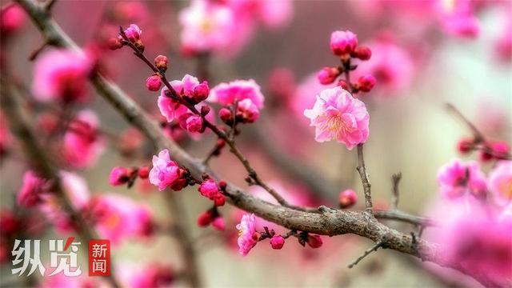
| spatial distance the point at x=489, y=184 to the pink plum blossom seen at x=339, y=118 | 5 inches |
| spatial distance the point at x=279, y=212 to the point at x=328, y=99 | 2 inches |
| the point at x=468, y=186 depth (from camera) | 16 inches |
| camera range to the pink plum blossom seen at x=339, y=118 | 14 inches |
